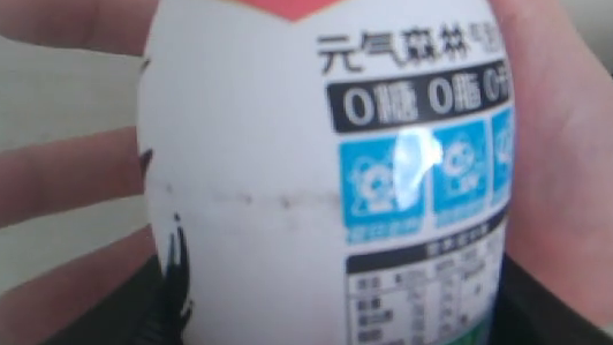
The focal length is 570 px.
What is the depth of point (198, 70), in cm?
7.6
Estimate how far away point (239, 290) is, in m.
0.077
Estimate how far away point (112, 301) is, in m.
0.089
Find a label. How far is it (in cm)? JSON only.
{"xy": [332, 178], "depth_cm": 7.2}
